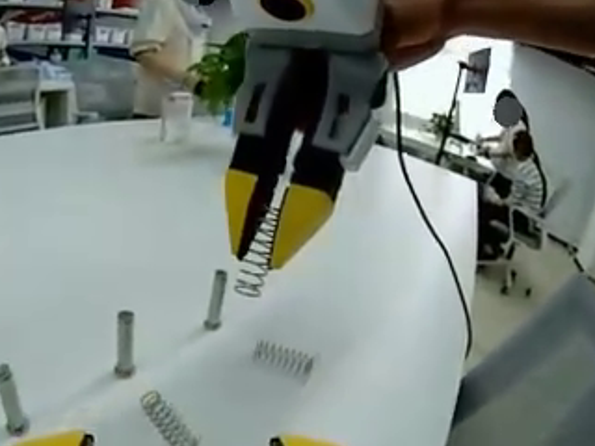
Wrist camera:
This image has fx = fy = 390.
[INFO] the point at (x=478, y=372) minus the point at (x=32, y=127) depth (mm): -2147
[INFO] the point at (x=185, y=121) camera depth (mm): 1028
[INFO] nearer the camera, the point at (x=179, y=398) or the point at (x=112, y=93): point at (x=179, y=398)
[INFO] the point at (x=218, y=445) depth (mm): 234
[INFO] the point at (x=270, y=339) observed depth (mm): 360
